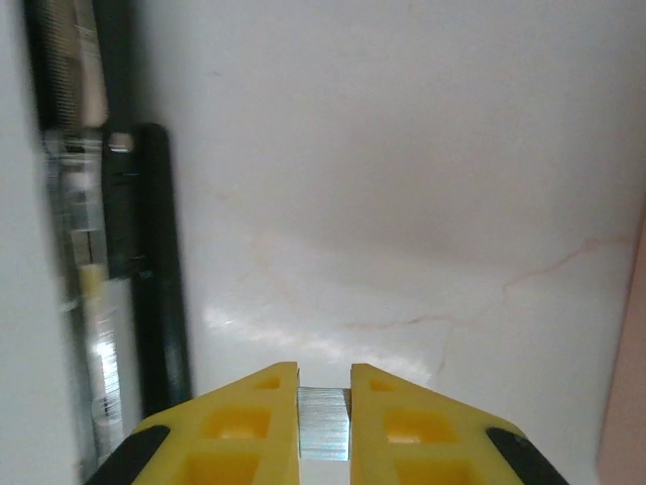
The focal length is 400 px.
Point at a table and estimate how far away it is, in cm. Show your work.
Location: (404, 202)
Opposite edges: (181, 242), (635, 242)
Span in pixels = 635 - 181 = 454 px
Actual span ≈ 14.9 cm
Distance = focal length · actual span / span in pixels = 400 · 14.9 / 454 = 13.1 cm
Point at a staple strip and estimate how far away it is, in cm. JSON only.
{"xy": [323, 429], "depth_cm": 9.1}
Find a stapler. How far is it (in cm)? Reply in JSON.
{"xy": [101, 253], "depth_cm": 11.8}
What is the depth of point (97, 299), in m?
0.122
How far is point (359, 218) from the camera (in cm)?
13.2
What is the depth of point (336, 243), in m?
0.135
